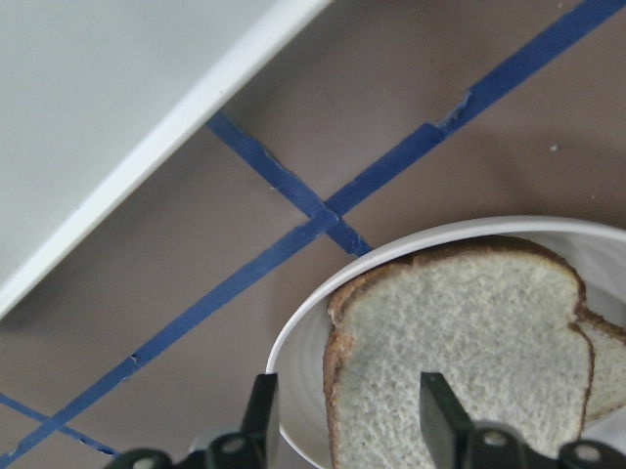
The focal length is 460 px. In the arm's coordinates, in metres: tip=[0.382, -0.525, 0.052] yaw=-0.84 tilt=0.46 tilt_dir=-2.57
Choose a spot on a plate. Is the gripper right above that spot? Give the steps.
Plate: at (592, 246)
Spot straight below the gripper: (348, 361)
Gap right in the image: about 0.093 m
Gap up in the image: about 0.033 m
Image right, in the arm's axes = (cos(yaw), sin(yaw)) = (cos(-0.84), sin(-0.84)) = (0.667, -0.745)
Image up, in the arm's axes = (-sin(yaw), cos(yaw)) = (0.745, 0.667)
Move = gap right * image right + gap up * image up = 0.093 * (0.667, -0.745) + 0.033 * (0.745, 0.667) = (0.087, -0.047) m
New position = tip + move = (0.382, -0.525) + (0.087, -0.047) = (0.469, -0.572) m
Length of the move = sqrt(0.087^2 + (-0.047)^2) = 0.099 m
Lined up (within 0.02 m)? 0.099 >= 0.02, so no
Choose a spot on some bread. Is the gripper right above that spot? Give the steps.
Bread: at (483, 312)
Spot straight below the gripper: (348, 361)
Gap right in the image: about 0.048 m
Gap up in the image: about 0.020 m
Image right, in the arm's axes = (cos(yaw), sin(yaw)) = (cos(-0.84), sin(-0.84)) = (0.667, -0.745)
Image up, in the arm's axes = (-sin(yaw), cos(yaw)) = (0.745, 0.667)
Move = gap right * image right + gap up * image up = 0.048 * (0.667, -0.745) + 0.020 * (0.745, 0.667) = (0.047, -0.022) m
New position = tip + move = (0.382, -0.525) + (0.047, -0.022) = (0.429, -0.547) m
Length of the move = sqrt(0.047^2 + (-0.022)^2) = 0.052 m
Lined up (within 0.02 m)? 0.052 >= 0.02, so no
